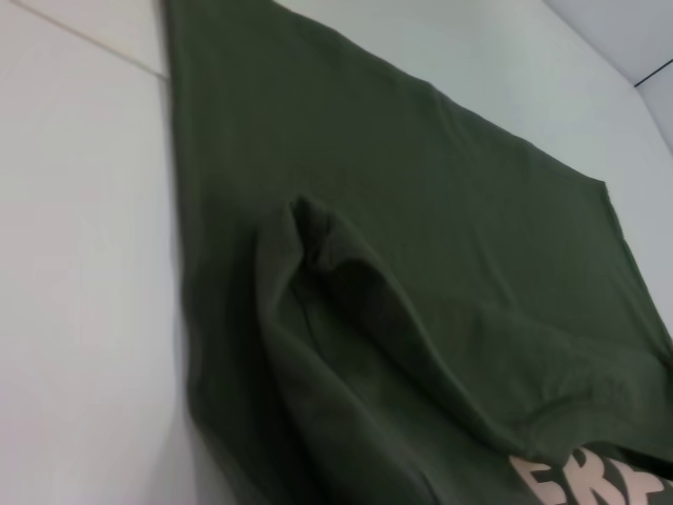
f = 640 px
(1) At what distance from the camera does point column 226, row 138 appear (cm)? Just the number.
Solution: 32.4
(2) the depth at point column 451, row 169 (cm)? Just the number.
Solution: 47.6
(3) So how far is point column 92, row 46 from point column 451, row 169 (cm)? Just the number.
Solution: 27.0
